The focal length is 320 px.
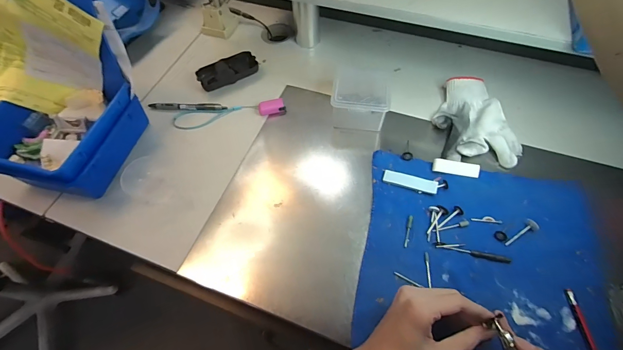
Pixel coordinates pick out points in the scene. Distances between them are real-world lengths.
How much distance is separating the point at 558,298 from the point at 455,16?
493mm

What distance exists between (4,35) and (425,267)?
2.203 ft

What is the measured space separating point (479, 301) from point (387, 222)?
143mm

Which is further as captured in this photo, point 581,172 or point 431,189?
point 581,172

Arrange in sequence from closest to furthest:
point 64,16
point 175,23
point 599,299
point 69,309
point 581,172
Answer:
point 599,299 < point 64,16 < point 581,172 < point 175,23 < point 69,309

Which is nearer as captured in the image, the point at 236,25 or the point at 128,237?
the point at 128,237

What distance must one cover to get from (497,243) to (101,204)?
0.561m

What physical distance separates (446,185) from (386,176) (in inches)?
3.29

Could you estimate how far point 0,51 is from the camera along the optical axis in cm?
46.2

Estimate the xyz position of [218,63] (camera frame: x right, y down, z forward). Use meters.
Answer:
(-0.173, -0.207, 0.588)

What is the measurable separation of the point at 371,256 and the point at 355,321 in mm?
83

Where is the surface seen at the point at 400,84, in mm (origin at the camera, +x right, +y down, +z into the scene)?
(164, -167, 585)

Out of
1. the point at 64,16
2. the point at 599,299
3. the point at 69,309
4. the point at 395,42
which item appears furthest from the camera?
the point at 69,309

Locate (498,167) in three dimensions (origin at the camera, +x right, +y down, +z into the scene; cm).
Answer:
(28.6, -1.1, 48.7)

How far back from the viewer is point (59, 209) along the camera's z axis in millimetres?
473

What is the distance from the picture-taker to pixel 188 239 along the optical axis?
1.465ft

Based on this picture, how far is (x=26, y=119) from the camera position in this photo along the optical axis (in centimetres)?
48.1

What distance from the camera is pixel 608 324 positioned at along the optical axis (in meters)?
0.367

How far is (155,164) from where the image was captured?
0.509 metres

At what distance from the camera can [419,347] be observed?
309mm

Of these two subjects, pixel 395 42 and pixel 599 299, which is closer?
pixel 599 299

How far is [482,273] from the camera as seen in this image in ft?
1.316

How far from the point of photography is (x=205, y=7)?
64.6 cm
